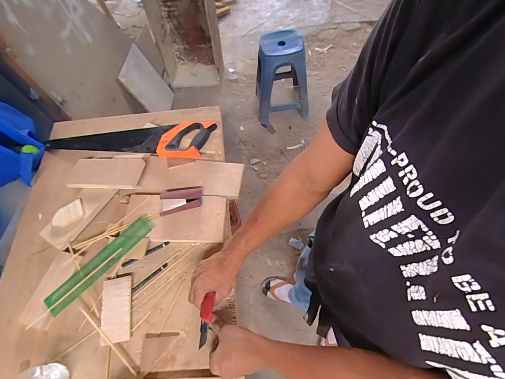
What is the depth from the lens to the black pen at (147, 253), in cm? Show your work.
Edge pixels: (121, 266), (168, 242)
Actual size across the view: about 12.5 cm
Size in the image = sqrt((168 - 121)^2 + (266 - 242)^2) = 53 px
Focal length: about 260 px
Distance from the camera = focal length * actual size / size in the image = 260 * 12.5 / 53 = 61.3 cm
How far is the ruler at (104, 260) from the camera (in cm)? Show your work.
Edge pixels: (48, 309), (150, 220)
Actual size across the view: about 30.3 cm
Size in the image = sqrt((150 - 48)^2 + (309 - 220)^2) = 135 px
Distance from the camera = focal length * actual size / size in the image = 260 * 30.3 / 135 = 58.4 cm
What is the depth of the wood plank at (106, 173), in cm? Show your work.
Edge pixels: (70, 174), (142, 174)
Actual size across the view: about 19.1 cm
Size in the image = 142 - 70 = 72 px
Distance from the camera = focal length * actual size / size in the image = 260 * 19.1 / 72 = 69.0 cm
